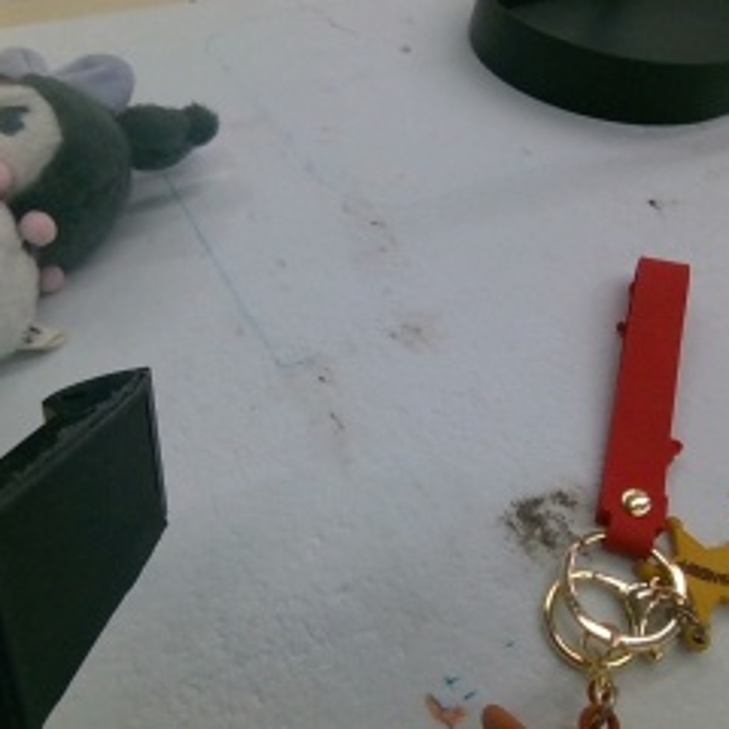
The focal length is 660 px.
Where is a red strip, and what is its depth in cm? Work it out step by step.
Position in the image: (645, 448)
Edges: (614, 404), (671, 411)
Size in the image = sqrt((671 - 614)^2 + (411 - 404)^2) = 57 px
True size: about 1.6 cm
Distance = focal length * true size / size in the image = 660 * 1.6 / 57 = 18.5 cm
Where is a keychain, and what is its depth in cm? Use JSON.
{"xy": [684, 584], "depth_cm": 16.1}
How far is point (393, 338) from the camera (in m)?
0.21
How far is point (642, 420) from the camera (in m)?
0.19
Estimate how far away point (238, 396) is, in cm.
19.2
